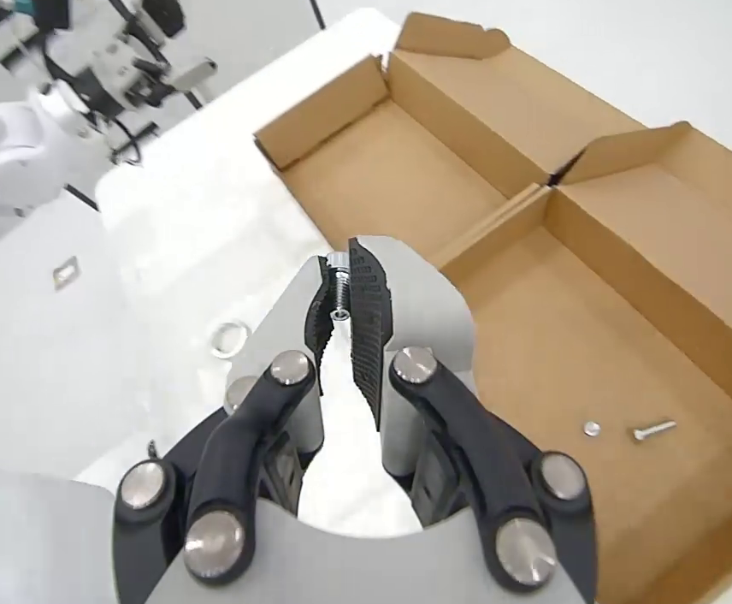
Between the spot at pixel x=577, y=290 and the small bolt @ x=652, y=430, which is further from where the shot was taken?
the spot at pixel x=577, y=290
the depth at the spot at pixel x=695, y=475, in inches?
13.4 inches
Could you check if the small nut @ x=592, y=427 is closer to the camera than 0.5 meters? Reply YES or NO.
YES
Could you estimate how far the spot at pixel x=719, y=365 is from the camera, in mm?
345 millimeters
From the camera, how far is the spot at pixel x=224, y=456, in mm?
72 millimeters
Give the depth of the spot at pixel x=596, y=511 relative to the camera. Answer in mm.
353 millimeters
